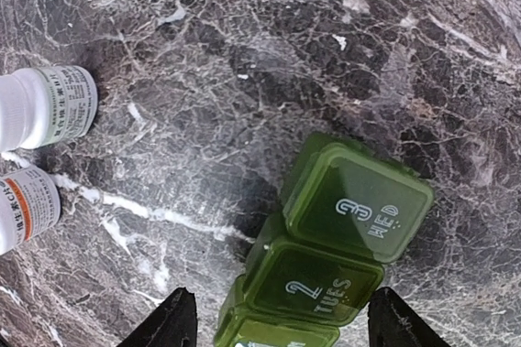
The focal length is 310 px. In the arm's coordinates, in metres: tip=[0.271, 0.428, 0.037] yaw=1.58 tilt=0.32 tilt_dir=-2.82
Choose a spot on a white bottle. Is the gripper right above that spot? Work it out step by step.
White bottle: at (46, 104)
Spot straight below the gripper: (282, 305)
Error right in the image ≈ -0.078 m
Error up in the image ≈ 0.067 m
Image right, in the arm's axes = (cos(yaw), sin(yaw)) = (cos(1.58), sin(1.58)) = (-0.009, 1.000)
Image up, in the arm's axes = (-sin(yaw), cos(yaw)) = (-1.000, -0.009)
Move = error right × image right + error up × image up = -0.078 × (-0.009, 1.000) + 0.067 × (-1.000, -0.009) = (-0.066, -0.079) m
Target = tip + move = (0.271, 0.428) + (-0.066, -0.079) = (0.205, 0.349) m
Distance to move = √((-0.066)² + (-0.079)²) = 0.103 m
Lined up (within 0.02 m)? 0.103 ≥ 0.02, so no
